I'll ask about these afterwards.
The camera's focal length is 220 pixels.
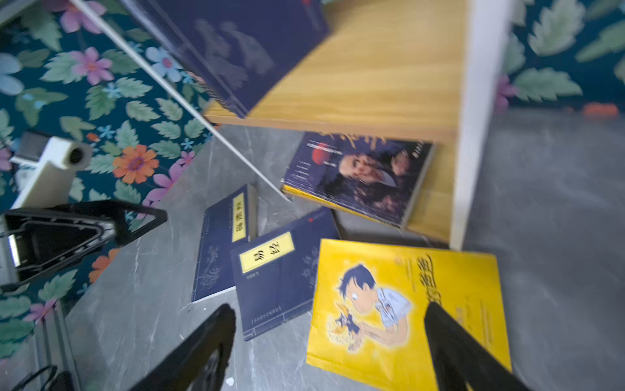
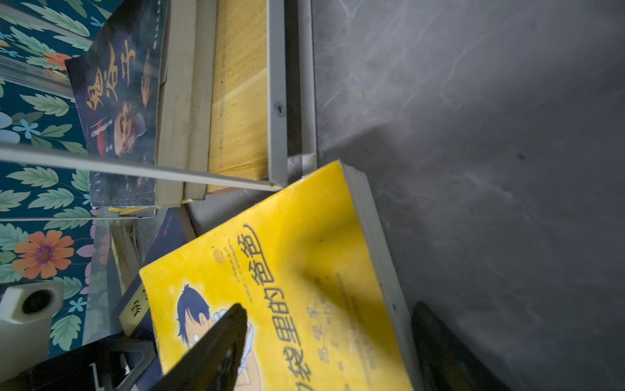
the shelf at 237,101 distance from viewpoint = 13.6 cm
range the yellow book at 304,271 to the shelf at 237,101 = 10.3 cm
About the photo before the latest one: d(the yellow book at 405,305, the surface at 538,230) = 17.6 cm
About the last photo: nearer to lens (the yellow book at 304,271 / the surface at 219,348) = the surface at 219,348
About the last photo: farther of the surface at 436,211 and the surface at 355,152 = the surface at 355,152
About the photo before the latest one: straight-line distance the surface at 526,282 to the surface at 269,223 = 37.5 cm
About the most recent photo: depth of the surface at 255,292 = 12.3 cm
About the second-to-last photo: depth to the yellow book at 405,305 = 25.6 cm
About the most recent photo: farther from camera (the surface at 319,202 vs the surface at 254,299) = the surface at 254,299
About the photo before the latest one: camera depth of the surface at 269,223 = 42.0 cm
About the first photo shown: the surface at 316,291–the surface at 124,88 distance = 67.0 cm
